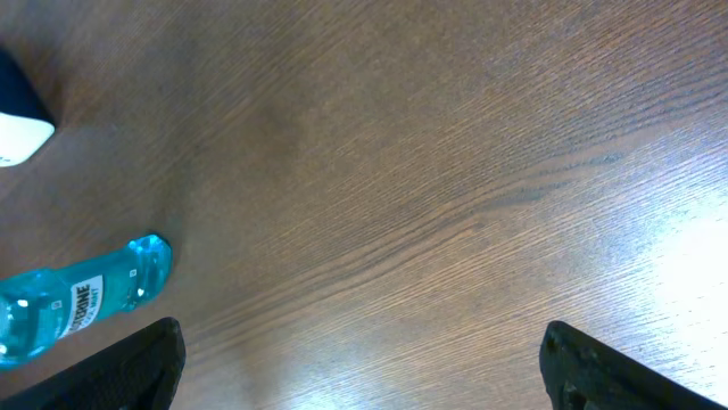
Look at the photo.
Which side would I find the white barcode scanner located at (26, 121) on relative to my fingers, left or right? left
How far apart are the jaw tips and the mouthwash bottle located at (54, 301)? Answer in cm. 27.9 cm
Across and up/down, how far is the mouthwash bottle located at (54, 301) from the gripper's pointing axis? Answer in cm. 22.1 cm to the left, then 10.1 cm down
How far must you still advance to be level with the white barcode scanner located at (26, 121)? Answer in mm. 269 mm
